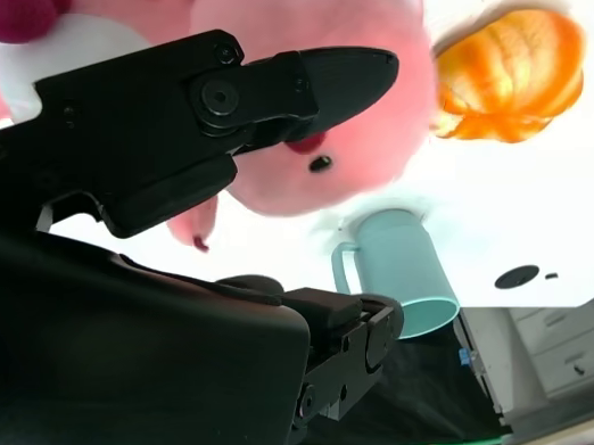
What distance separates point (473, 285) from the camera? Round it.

I'd say 22 inches.

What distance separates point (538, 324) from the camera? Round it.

I'd say 70 inches.

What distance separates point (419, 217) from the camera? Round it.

I'd say 16 inches.

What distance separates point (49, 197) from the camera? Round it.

I'd say 3 inches.

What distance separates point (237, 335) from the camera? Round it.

I'd say 3 inches.

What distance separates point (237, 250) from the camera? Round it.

I'd say 16 inches.

